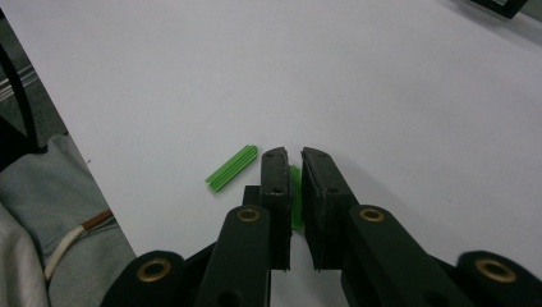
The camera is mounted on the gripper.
> which one is more distant the surface at (426, 244) or the sleeve at (38, 192)
Use a full sentence.
Between the surface at (426, 244) and the sleeve at (38, 192), the one lying at greater depth is the sleeve at (38, 192).
> Is the surface at (150, 168) out past 60 mm from the camera? Reply YES or NO.
YES
> How far into the scene is the surface at (423, 138), counting from the camera? Use a full sentence.
The surface at (423, 138) sits 116 mm from the camera.
